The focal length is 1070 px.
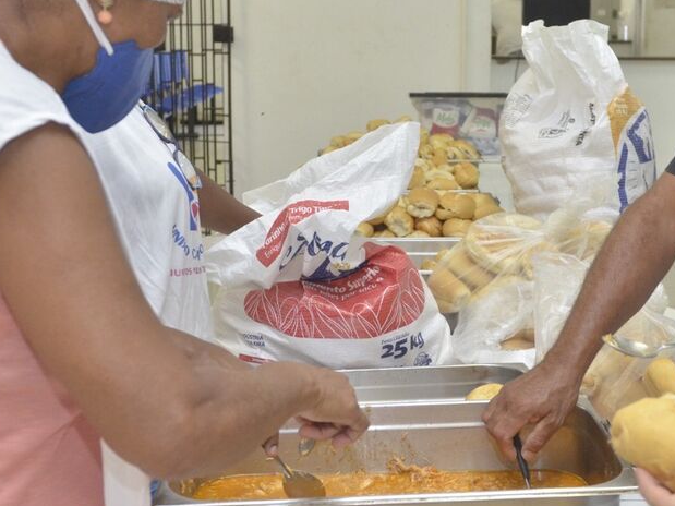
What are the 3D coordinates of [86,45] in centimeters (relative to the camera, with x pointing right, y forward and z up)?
(-25, 109, 21)

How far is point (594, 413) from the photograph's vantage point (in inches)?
63.4

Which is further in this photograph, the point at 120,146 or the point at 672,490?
the point at 120,146

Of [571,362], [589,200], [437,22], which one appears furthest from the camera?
[437,22]

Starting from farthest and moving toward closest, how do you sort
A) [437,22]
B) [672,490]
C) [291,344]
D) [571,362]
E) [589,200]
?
[437,22] > [589,200] > [291,344] > [571,362] > [672,490]

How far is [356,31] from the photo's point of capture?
5.51 meters

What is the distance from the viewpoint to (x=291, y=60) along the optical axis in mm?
5560

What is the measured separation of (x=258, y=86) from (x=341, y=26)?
532mm

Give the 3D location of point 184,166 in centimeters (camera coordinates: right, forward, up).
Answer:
(-26, 189, 15)

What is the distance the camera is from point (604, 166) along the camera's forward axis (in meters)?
2.73

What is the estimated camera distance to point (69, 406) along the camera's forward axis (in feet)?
3.48

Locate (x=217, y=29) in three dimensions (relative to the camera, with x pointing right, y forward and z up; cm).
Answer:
(-61, 547, 113)

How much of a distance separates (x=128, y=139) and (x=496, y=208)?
1627mm

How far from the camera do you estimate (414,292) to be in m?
2.07

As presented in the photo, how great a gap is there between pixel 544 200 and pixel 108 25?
6.22 feet

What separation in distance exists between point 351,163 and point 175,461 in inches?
48.1

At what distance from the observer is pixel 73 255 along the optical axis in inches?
36.5

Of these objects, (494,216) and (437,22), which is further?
(437,22)

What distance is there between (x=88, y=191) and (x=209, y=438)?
25 centimetres

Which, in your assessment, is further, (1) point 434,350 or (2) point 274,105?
(2) point 274,105

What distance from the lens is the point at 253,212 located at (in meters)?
2.33

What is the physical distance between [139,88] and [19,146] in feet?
0.98

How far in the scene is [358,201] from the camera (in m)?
2.00
